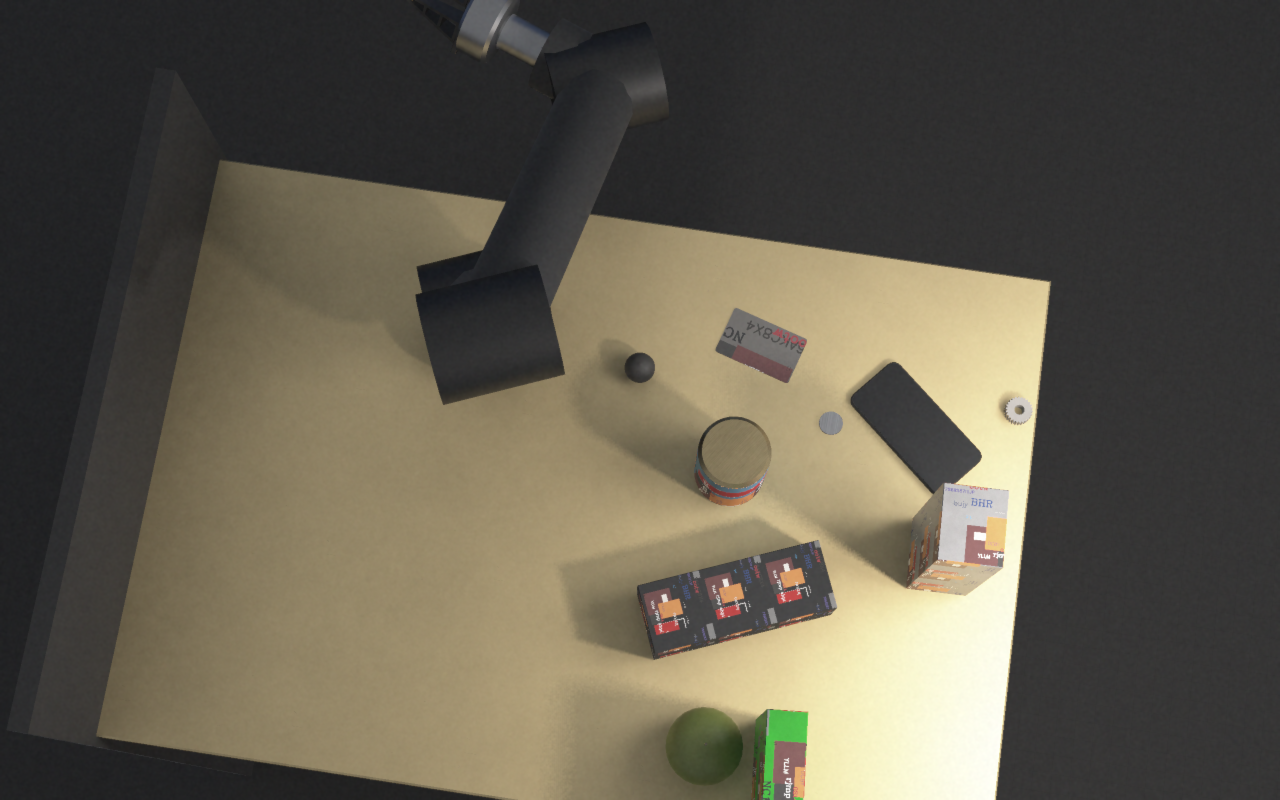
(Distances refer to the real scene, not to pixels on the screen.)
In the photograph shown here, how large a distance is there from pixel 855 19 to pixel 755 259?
1095mm

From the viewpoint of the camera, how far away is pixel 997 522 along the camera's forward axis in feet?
5.869

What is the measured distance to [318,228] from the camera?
2.063 m

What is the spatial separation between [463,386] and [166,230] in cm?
43.2

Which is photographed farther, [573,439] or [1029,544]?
[1029,544]

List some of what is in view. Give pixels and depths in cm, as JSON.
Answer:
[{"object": "box", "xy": [736, 599], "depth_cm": 190.7}, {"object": "card", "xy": [761, 345], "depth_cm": 203.6}]

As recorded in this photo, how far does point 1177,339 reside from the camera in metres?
2.913

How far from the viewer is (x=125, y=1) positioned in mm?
3028

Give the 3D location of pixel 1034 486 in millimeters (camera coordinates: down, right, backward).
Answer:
(130, 594, -2859)

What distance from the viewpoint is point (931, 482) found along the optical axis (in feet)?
6.547

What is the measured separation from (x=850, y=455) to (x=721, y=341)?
184 mm

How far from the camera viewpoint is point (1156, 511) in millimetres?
2851

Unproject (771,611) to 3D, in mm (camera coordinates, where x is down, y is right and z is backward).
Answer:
(212, 132, -1905)

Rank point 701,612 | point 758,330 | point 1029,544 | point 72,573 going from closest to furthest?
point 72,573 < point 701,612 < point 758,330 < point 1029,544

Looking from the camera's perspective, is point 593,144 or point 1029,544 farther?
point 1029,544

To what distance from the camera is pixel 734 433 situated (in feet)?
6.240

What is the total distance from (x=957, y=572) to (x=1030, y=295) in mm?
372

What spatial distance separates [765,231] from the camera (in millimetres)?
2948
